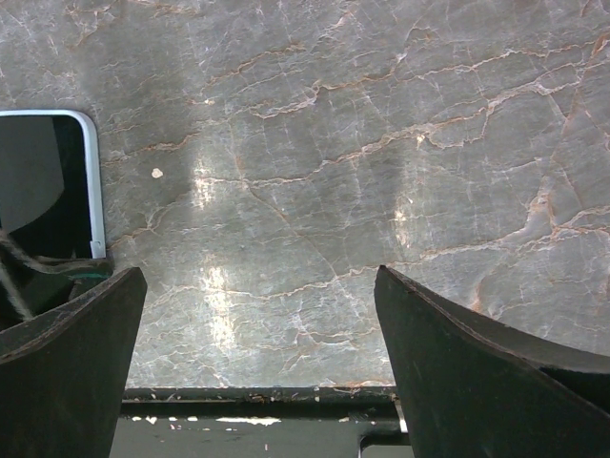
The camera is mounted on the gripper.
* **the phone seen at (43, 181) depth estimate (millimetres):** 251
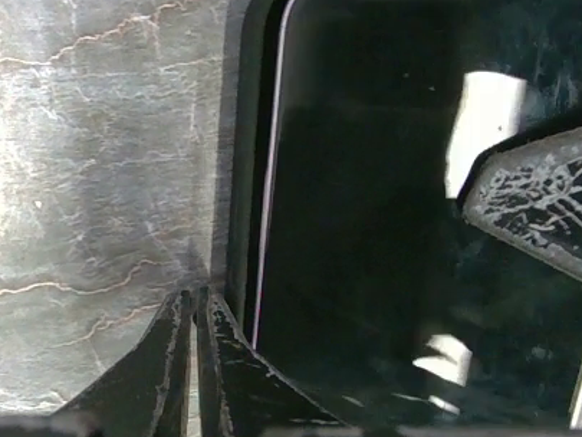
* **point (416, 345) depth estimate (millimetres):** 159
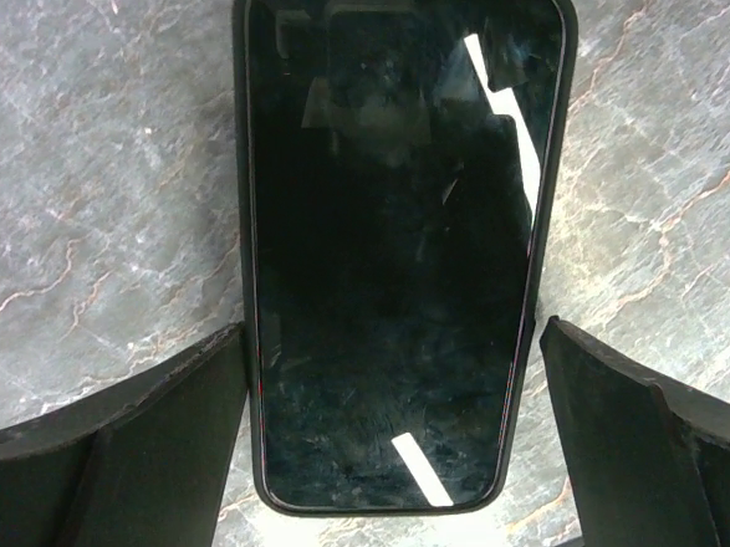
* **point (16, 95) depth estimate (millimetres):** 132
